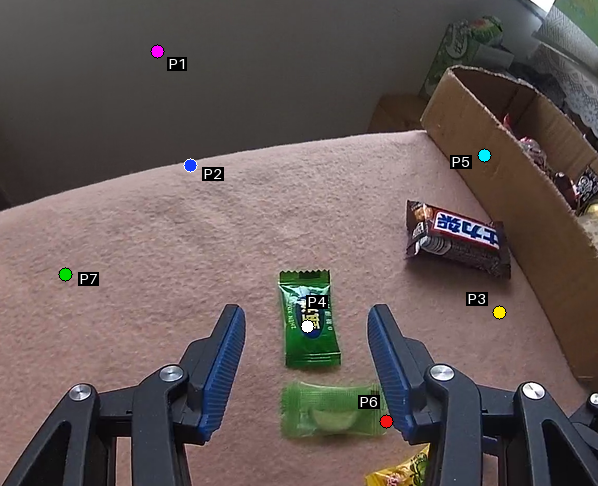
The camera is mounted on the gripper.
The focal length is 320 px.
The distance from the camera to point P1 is 45.2 cm.
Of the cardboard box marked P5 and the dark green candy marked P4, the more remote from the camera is the cardboard box.
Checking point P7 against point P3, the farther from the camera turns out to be point P3.
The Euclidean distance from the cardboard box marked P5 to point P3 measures 10.9 cm.
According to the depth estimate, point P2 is 19.1 cm from the camera.
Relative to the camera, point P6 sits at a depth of 12.5 cm.
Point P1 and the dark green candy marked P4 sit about 54.9 cm from each other.
